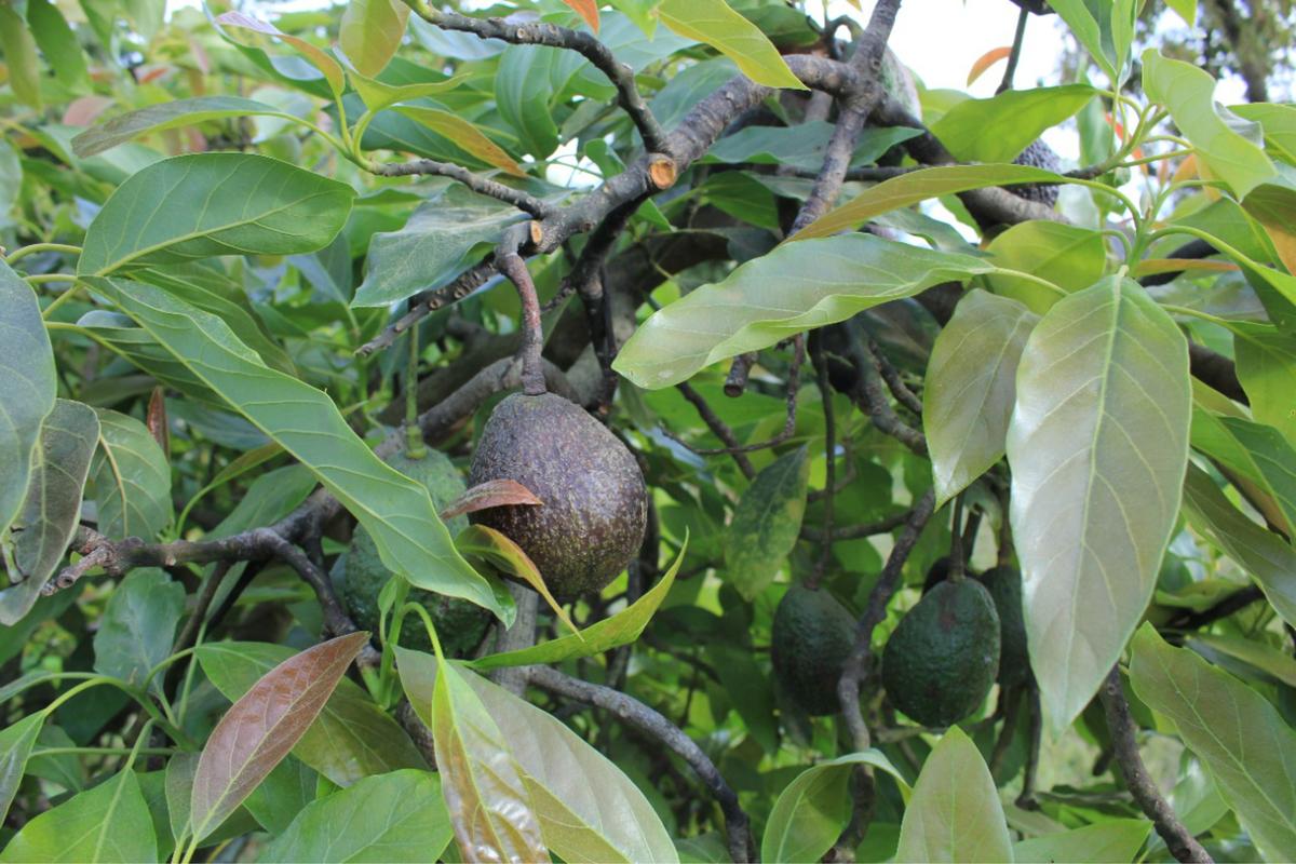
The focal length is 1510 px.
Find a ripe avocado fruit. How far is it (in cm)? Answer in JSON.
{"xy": [566, 491], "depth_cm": 65.9}
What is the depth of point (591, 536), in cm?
65.8
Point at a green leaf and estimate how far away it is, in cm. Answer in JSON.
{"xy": [1096, 478], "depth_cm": 56.6}
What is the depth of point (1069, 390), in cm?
60.0
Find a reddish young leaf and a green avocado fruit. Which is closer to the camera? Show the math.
Reddish young leaf: at (265, 728), depth: about 63.4 cm
Green avocado fruit: at (374, 571), depth: about 73.3 cm
Depths: 63.4 < 73.3
Closer to the camera: reddish young leaf
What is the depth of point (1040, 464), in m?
0.572
